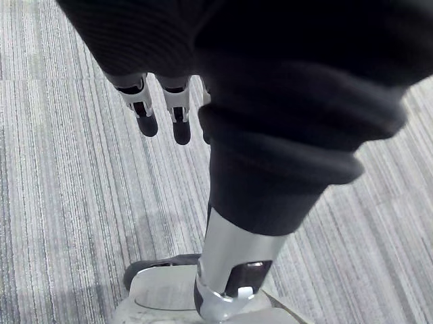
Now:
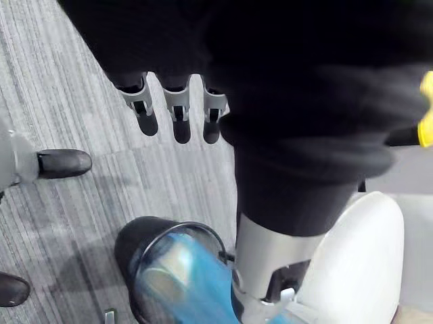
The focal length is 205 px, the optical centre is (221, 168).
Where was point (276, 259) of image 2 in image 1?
moved
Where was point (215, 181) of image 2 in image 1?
[364, 282]
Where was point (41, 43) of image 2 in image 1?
hidden
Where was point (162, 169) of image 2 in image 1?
[297, 268]
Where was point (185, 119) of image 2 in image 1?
on the gripper
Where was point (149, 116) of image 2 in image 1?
on the gripper
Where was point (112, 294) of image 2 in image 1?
out of view
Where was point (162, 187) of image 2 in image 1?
[301, 296]
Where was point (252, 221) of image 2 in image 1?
on the gripper
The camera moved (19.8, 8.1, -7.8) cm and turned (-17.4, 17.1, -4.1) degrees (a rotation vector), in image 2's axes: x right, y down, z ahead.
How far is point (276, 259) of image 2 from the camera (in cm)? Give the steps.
Same point in image 1: it moved, so can't triangulate
Depth by eye ~ 7.8 cm
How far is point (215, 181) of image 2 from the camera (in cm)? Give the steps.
Same point in image 1: (364, 282)
Lens distortion: small
Corrected for the turn = (364, 282) rotated by (17.4, -17.1, 4.1) degrees = (273, 207)
Parallax in x = 273 - 215 = 58 px
Pixels from centre = 273 - 221 = 52 px
Depth = (focal length * move right - pixels from centre * move ahead) / parallax = (205 * 19.8 - 52 * (-7.8)) / 58 = (4059 - (-405.6)) / 58 = 4464.6 / 58 = 77.0 cm
